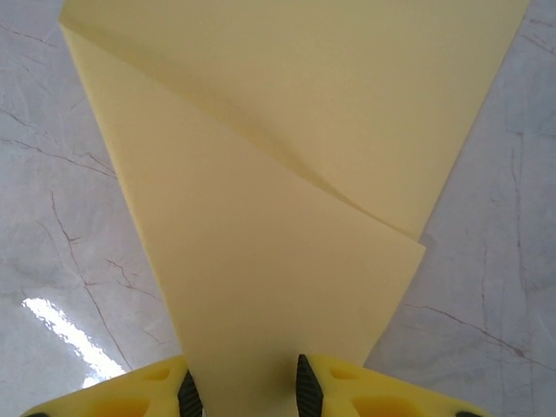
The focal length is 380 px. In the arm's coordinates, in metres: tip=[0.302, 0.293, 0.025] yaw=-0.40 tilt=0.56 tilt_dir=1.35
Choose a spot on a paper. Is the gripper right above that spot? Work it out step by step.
Paper: pixel (277, 240)
Where the gripper would land: (254, 361)
Error right in the image ≈ 0.008 m
Error up in the image ≈ 0.034 m
Image right, in the arm's axes = (cos(yaw), sin(yaw)) = (cos(-0.40), sin(-0.40)) = (0.921, -0.389)
Image up, in the arm's axes = (-sin(yaw), cos(yaw)) = (0.389, 0.921)
Move = error right · image right + error up · image up = 0.008 · (0.921, -0.389) + 0.034 · (0.389, 0.921) = (0.021, 0.028) m
Target = tip + move = (0.302, 0.293) + (0.021, 0.028) = (0.323, 0.321) m
Length of the move = √(0.021² + 0.028²) = 0.035 m
Lined up (within 0.02 m)? 0.035 ≥ 0.02, so no
